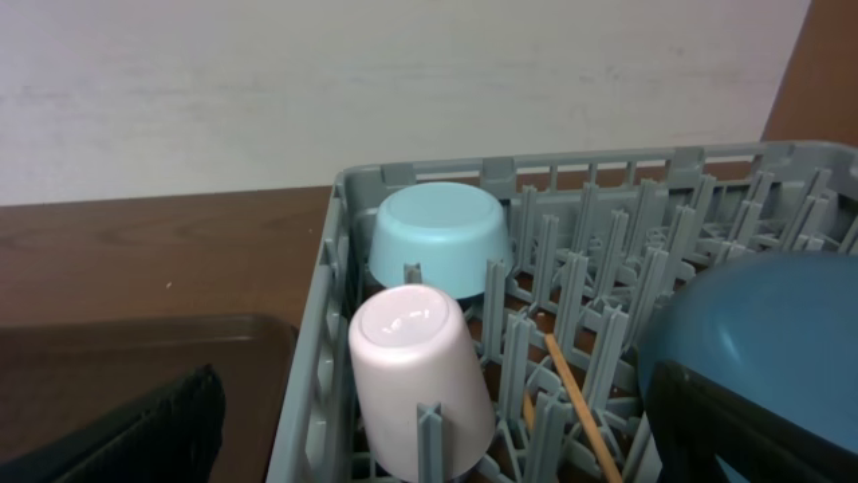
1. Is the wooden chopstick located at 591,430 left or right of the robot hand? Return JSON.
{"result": "right"}
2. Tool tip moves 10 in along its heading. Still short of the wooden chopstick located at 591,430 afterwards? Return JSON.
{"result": false}
